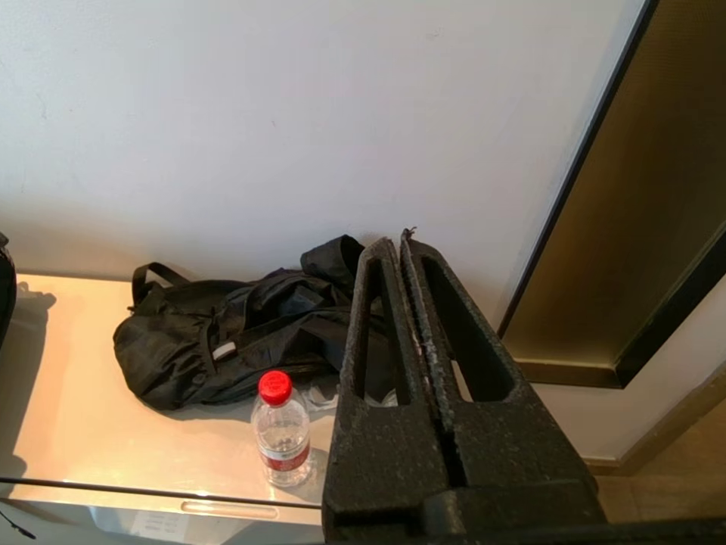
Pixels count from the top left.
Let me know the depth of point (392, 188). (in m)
That's 0.672 meters.
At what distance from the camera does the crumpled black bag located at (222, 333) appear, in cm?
Roughly 66.8 centimeters.
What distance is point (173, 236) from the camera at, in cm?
Somewhere near 75.3 centimeters.
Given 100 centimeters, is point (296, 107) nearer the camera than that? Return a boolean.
true
